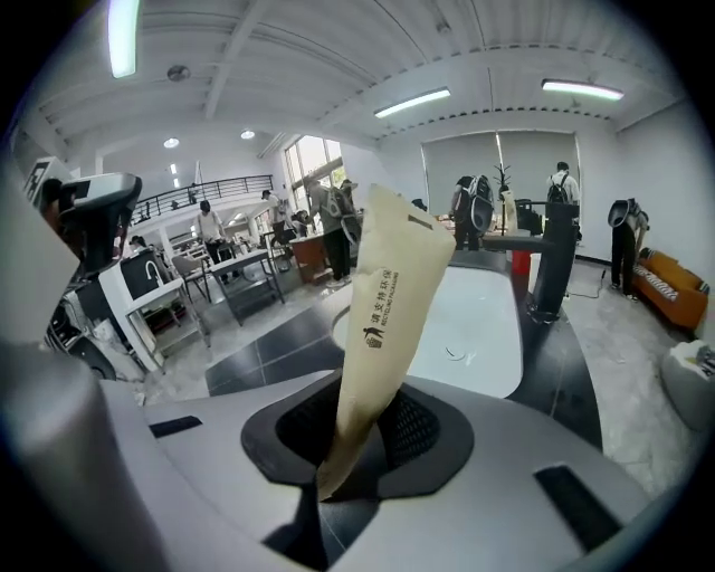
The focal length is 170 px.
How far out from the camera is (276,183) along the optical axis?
6435 millimetres

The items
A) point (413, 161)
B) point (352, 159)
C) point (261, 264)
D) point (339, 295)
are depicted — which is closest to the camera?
point (339, 295)

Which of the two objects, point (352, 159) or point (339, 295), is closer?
point (339, 295)

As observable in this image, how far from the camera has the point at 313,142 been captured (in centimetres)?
482.2

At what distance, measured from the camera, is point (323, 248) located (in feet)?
9.620

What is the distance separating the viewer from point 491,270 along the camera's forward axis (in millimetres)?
430

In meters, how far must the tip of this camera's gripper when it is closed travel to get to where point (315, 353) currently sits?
0.165

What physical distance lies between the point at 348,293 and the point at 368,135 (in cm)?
479.0

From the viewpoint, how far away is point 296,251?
2677mm

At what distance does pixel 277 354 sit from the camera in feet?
0.856

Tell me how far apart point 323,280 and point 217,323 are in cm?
183.8

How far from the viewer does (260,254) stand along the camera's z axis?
1.948 m

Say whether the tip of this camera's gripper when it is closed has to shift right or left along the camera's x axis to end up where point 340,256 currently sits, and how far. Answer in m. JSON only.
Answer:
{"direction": "left", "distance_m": 0.245}

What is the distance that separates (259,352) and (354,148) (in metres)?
5.822

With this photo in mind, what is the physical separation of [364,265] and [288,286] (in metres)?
3.122

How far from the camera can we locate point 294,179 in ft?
19.737

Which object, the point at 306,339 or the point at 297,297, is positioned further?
the point at 297,297

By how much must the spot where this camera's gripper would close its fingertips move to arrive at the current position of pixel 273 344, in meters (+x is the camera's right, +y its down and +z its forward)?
(-0.149, 0.050, 0.179)

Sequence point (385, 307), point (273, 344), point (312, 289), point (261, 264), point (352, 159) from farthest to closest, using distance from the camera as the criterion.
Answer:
point (352, 159) → point (312, 289) → point (261, 264) → point (273, 344) → point (385, 307)

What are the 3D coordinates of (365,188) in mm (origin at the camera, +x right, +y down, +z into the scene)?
(250, -3022, 4635)

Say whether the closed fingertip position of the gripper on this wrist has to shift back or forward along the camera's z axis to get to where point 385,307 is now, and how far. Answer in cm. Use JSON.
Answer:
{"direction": "back", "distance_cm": 4.1}

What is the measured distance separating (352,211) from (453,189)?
9.615ft

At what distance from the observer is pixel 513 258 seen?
15.26 inches

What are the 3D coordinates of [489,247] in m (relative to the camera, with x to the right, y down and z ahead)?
(0.216, -0.067, 0.231)

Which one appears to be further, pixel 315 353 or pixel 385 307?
pixel 315 353

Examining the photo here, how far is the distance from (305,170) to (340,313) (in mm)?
7247

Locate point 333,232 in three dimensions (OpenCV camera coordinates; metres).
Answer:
(-0.327, -0.758, 2.216)
